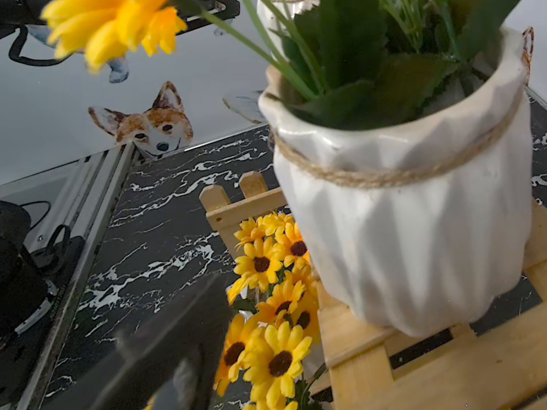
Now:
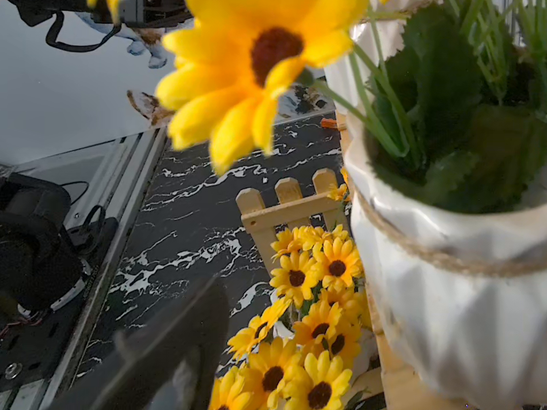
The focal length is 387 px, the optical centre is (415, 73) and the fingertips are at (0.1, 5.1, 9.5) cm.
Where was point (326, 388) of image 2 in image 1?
[287, 356]
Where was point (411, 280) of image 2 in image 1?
[321, 204]
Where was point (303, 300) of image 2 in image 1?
[268, 284]
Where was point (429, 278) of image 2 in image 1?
[334, 198]
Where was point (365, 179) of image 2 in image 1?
[273, 114]
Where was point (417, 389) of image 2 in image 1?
[348, 321]
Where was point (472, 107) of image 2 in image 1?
[380, 50]
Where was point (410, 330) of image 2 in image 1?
[329, 258]
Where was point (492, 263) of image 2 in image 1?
[382, 173]
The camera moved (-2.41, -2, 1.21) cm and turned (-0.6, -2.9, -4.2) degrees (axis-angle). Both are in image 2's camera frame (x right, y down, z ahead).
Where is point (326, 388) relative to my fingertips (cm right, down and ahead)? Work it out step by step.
Same point in image 1: (287, 356)
Lens distortion: small
With the camera's turn undone = (287, 356) rotated by (0.6, 2.9, 4.2) degrees = (290, 336)
Shift in y = 336 - 388 = -52 px
Pixels from centre = 336 - 73 = 263 px
Depth = (focal length · move down - pixels from centre · move ahead) / shift = (387 · (-2) - 263 · 1.21) / (-52) = (-774 - 318.23) / (-52) = -1092.23 / (-52) = 21.0 cm
Right of the camera ≈ -4.8 cm
Down from the camera ≈ 16.0 cm
Offset = (right, down, depth) - fingertips = (-4.8, 16.0, 21.0) - (0.1, 5.1, 9.5) = (-4.9, 10.9, 11.5) cm
Is that point where the fingertips would close? no
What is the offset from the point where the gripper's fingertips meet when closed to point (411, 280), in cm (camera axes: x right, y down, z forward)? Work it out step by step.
Same point in image 1: (321, 204)
Lens distortion: small
With the camera's turn undone = (321, 204) rotated by (0.6, 2.9, 4.2) degrees = (333, 192)
Shift in y = 192 - 280 = -88 px
Pixels from centre = 192 - 73 = 119 px
Depth = (focal length · move down - pixels from centre · move ahead) / shift = (387 · (-2) - 119 · 1.21) / (-88) = (-774 - 143.99) / (-88) = -917.99 / (-88) = 10.4 cm
Right of the camera ≈ -0.1 cm
Down from the camera ≈ 5.2 cm
Offset = (right, down, depth) - fingertips = (-0.1, 5.2, 10.4) - (0.1, 5.1, 9.5) = (-0.2, 0.1, 0.9) cm
Is that point where the fingertips would close? maybe
